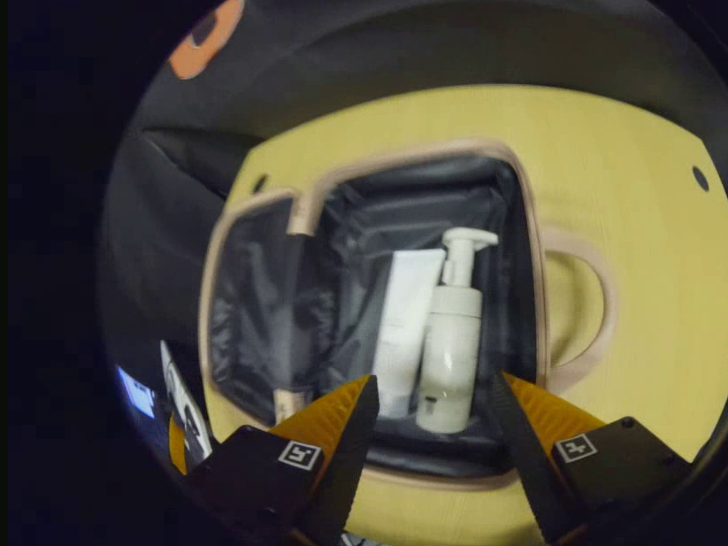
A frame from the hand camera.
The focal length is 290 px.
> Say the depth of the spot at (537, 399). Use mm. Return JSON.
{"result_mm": 95}
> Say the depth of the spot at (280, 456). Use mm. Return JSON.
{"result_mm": 70}
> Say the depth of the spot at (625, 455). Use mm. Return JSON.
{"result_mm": 39}
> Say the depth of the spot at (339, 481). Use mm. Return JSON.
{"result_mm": 69}
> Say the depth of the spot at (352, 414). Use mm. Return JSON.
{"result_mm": 108}
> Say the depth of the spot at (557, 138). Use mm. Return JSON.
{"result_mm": 307}
